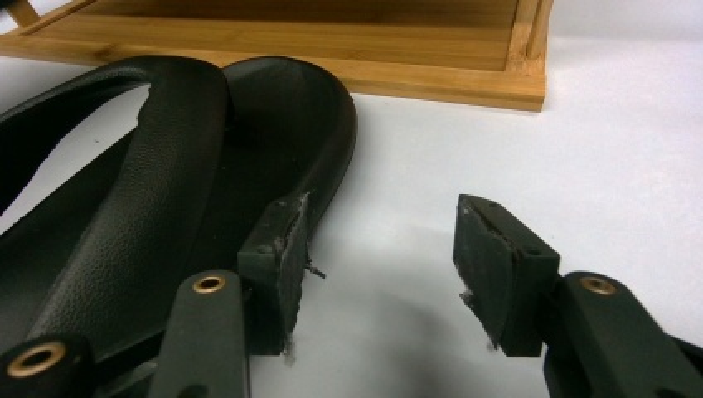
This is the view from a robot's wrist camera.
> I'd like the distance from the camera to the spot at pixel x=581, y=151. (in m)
0.159 m
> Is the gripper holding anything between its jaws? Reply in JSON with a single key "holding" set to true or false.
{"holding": false}
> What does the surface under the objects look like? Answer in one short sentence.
It is a plain, smooth white surface.
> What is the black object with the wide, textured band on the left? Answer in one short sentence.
It is a black slipper.
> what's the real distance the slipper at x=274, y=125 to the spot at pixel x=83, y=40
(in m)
0.265 m
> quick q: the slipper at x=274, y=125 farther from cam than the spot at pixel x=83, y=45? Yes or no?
no
